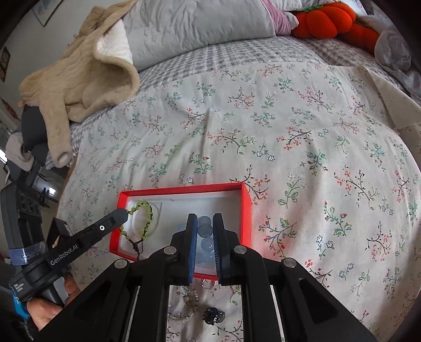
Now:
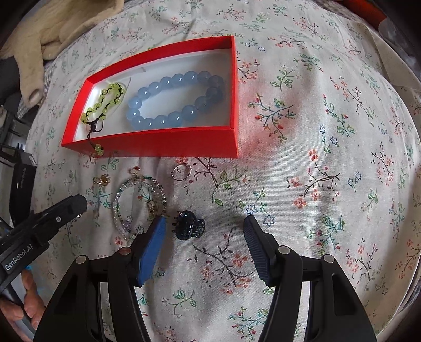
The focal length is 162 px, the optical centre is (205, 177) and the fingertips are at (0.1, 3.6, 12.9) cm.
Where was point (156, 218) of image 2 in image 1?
[190, 308]
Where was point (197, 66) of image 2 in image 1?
[215, 208]
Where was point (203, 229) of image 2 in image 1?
[223, 317]
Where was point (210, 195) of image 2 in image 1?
[228, 298]
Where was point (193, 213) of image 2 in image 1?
[217, 309]
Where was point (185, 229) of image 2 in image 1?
[211, 319]
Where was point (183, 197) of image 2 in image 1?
[210, 298]
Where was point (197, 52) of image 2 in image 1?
[214, 193]
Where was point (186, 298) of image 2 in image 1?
out of view
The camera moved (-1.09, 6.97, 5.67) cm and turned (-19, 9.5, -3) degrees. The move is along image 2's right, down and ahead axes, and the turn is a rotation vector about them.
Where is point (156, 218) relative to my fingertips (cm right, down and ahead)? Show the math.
Same point in image 1: (190, 308)
Lens distortion: too large to triangulate
Depth by eye ≈ 11.1 cm
Right of the camera ≈ -3.6 cm
Down from the camera ≈ 2.9 cm
From the fingertips = (right, down, depth) - fingertips = (-3.6, 2.9, 11.1) - (0.1, 3.6, 12.9) = (-3.7, -0.7, -1.8) cm
Between the fingers? maybe
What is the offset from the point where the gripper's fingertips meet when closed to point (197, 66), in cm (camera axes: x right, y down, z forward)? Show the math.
Same point in image 1: (215, 208)
Lens distortion: too large to triangulate
Depth by eye ≈ 11.2 cm
Right of the camera ≈ -0.7 cm
Down from the camera ≈ -9.3 cm
From the fingertips = (right, down, depth) - fingertips = (-0.7, -9.3, 11.2) - (0.1, 3.6, 12.9) = (-0.8, -12.9, -1.7) cm
Between the fingers? no
